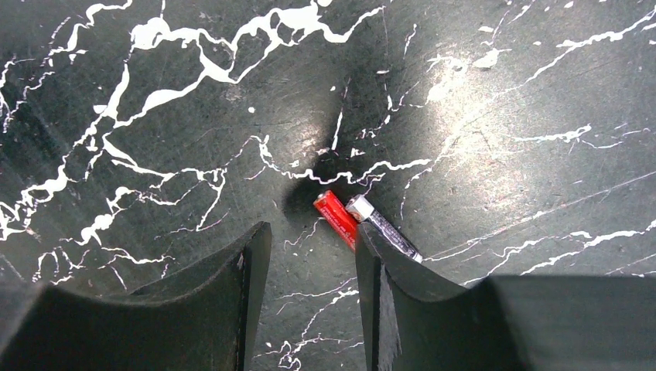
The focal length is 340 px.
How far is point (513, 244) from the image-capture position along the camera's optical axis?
15.1cm

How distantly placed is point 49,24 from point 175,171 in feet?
0.298

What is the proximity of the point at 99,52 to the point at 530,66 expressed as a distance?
0.192 metres

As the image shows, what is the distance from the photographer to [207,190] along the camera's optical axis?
173 mm

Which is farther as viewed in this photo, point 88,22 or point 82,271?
point 82,271

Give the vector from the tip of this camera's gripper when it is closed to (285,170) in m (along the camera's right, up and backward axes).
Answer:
(-0.013, 0.026, -0.012)

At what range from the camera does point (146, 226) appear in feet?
0.619

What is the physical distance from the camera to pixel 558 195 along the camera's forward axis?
14.0 centimetres

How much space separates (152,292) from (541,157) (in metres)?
0.146

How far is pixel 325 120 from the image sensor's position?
0.150 metres

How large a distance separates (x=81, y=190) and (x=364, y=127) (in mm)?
165

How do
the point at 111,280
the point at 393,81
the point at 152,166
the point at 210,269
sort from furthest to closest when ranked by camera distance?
the point at 111,280 > the point at 152,166 > the point at 393,81 > the point at 210,269

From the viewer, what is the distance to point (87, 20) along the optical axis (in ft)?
0.513

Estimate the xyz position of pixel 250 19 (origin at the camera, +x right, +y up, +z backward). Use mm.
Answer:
(-33, 72, -142)

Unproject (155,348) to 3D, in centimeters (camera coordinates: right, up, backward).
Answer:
(-2.9, -2.6, -5.5)

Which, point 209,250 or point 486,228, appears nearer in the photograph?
point 486,228

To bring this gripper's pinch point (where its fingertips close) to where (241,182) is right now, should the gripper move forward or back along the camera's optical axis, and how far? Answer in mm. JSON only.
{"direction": "forward", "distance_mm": 19}

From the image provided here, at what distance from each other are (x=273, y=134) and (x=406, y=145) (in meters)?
0.061

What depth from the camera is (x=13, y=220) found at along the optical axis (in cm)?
20.8

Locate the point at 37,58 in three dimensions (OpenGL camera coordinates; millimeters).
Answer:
(-147, 66, -168)

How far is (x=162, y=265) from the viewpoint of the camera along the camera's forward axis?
0.196m

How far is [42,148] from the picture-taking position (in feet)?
0.610

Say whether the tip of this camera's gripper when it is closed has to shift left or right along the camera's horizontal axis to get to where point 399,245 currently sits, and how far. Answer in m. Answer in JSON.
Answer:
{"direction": "right", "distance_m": 0.040}

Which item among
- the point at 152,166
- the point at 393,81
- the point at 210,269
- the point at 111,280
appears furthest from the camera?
the point at 111,280

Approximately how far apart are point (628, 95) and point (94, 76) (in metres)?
0.233

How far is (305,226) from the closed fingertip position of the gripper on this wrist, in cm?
2.0

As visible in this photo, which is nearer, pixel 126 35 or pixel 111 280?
pixel 126 35
